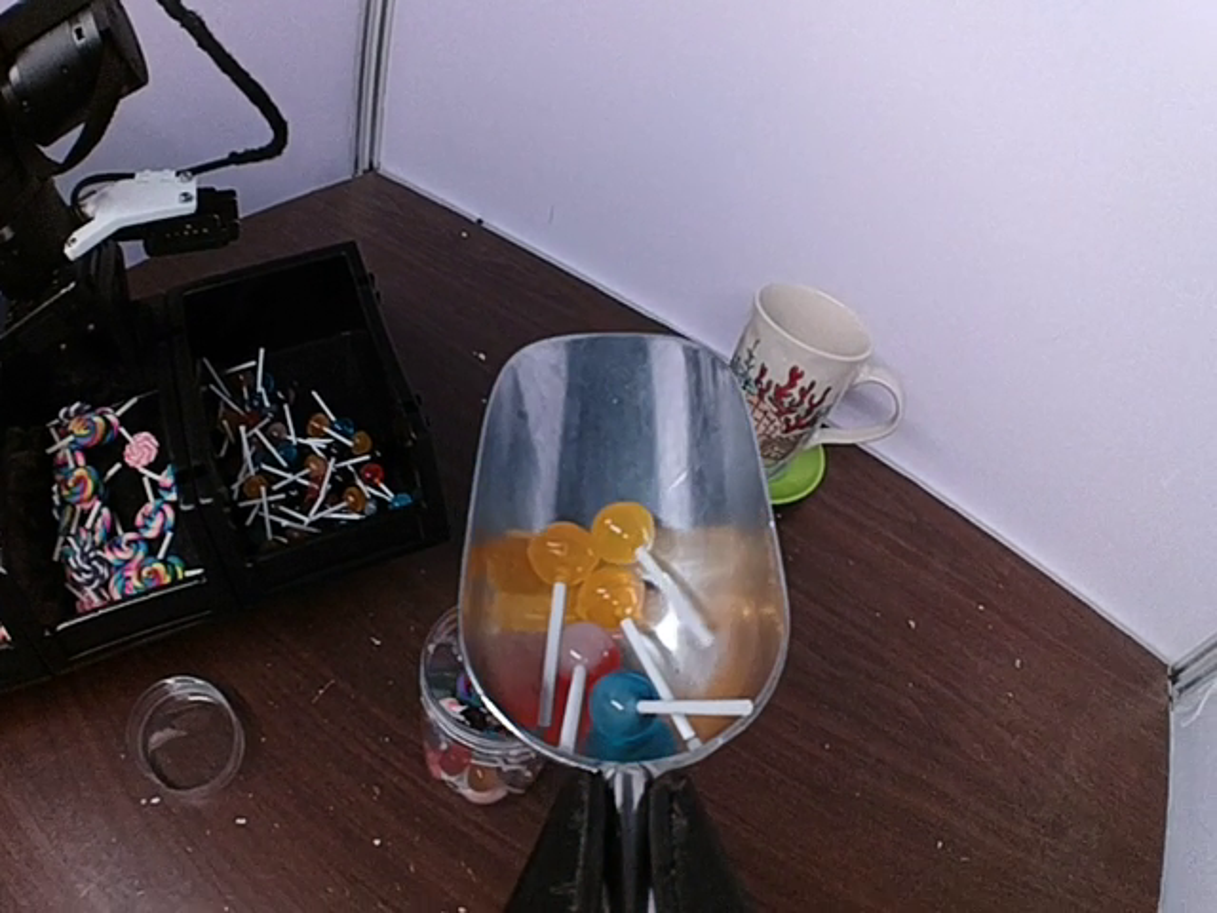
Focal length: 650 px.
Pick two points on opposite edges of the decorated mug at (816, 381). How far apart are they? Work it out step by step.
Actual size: about 12.9 cm
Opposite edges: (781, 285), (838, 442)
Apparent size = sqrt((838 - 781)^2 + (442 - 285)^2) = 167 px
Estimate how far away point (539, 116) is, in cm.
61.5
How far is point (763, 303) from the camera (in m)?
0.45
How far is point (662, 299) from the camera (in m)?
0.65
